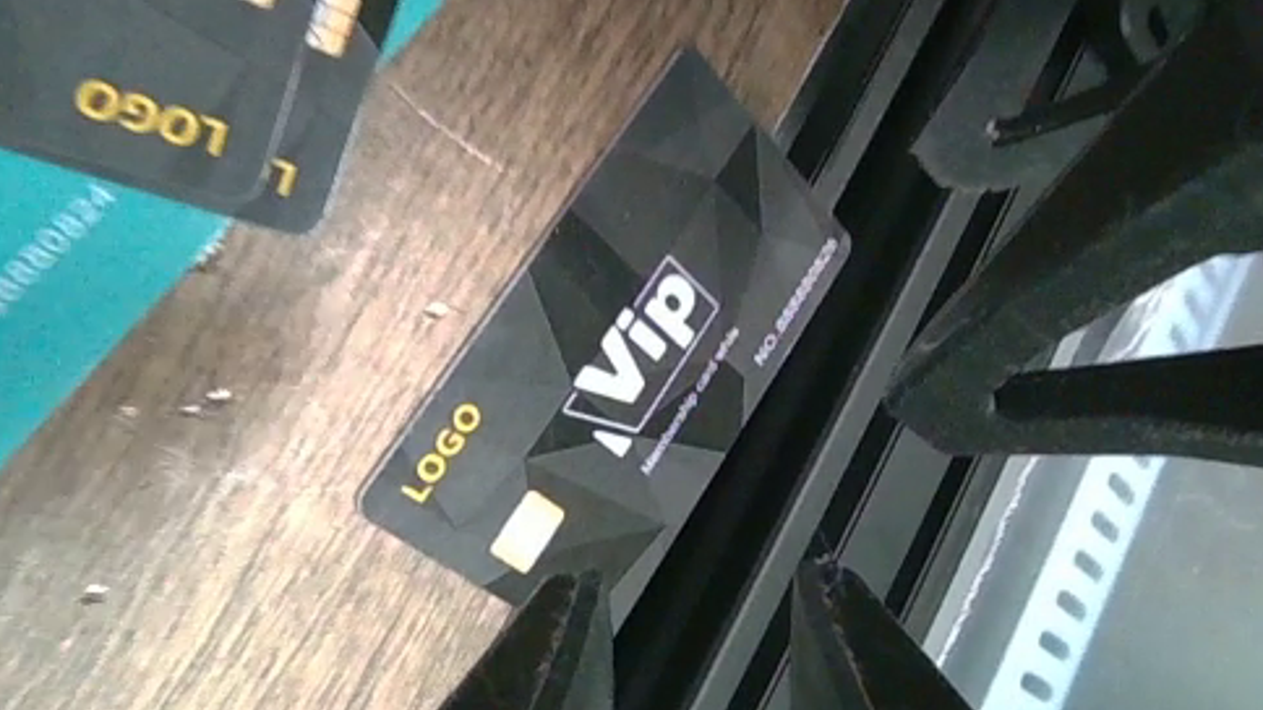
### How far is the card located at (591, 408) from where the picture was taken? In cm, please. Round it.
16

